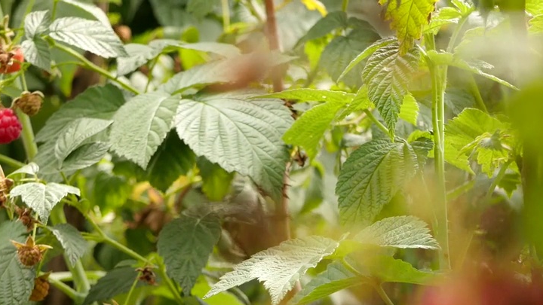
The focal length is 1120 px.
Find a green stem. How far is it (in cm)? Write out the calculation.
Position in the image: (439, 157)
Endpoints: (431, 36), (443, 269)
Size in pixels = sqrt((443 - 431)^2 + (269 - 36)^2) = 233 px
Real size: about 10.8 cm
Distance = focal length * real size / size in pixels = 1120 * 10.8 / 233 = 51.9 cm
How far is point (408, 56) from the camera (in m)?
0.512
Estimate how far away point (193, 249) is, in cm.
61.6
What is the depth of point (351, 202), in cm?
54.8
